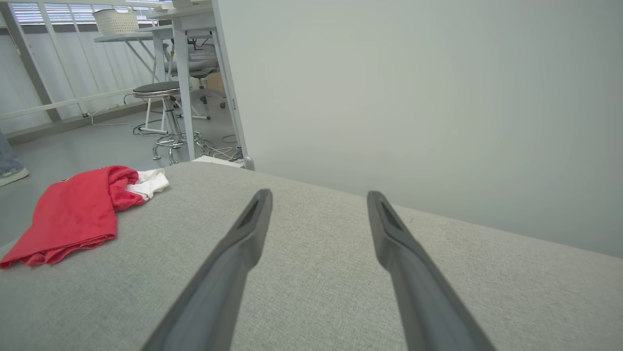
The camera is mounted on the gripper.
Is the point at [420, 166] out past 50 inches from the camera? True or false?
False.
Tell me which of the point at [95, 63] and the point at [326, 219] is more distant from the lens.
The point at [95, 63].
what is distance of the garment @ [73, 215] to the camera
Roughly 14.5 inches.
Report the depth value at the point at [573, 321].
Roughly 8.9 inches.
how far away is the point at [335, 48] from the camera in this shot
Roughly 21.8 inches.
How far away does the point at [390, 141] sit from the point where this was shot?
Roughly 23.1 inches.
How far apart, point to point, are the point at [393, 129] and the garment @ [73, 215]?
Roughly 25.0 inches.
What's the camera's distance to the point at [393, 129]?
Roughly 22.3 inches.
